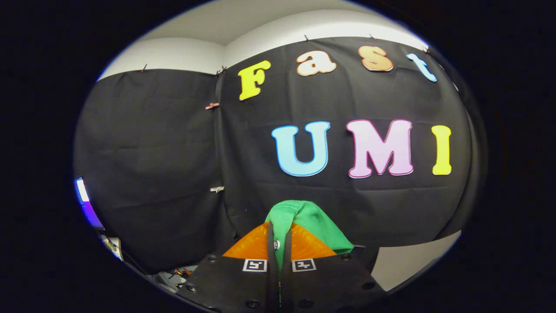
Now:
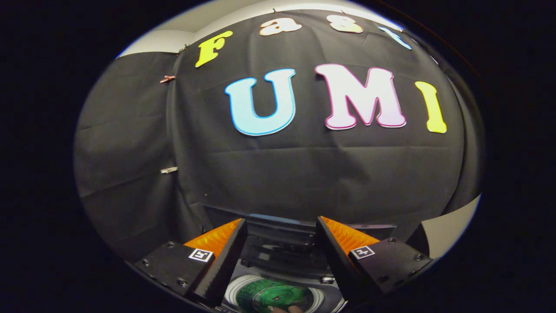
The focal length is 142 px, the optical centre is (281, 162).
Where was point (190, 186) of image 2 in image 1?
[233, 203]
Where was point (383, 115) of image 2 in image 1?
[394, 166]
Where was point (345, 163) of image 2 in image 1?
[358, 201]
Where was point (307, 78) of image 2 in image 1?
[339, 133]
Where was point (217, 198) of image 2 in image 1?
[258, 215]
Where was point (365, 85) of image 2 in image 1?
[384, 140]
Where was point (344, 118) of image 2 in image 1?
[362, 169]
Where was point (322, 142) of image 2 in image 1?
[344, 185]
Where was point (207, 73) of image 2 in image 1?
[252, 110]
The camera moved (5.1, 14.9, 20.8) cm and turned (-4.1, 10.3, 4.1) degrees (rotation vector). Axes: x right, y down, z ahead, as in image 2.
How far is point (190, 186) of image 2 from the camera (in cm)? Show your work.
Same point in image 1: (233, 203)
Lens distortion: too large to triangulate
Depth by eye ≈ 71.8 cm
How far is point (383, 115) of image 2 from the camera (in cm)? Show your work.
Same point in image 1: (394, 166)
Lens distortion: too large to triangulate
Depth by eye ≈ 40.6 cm
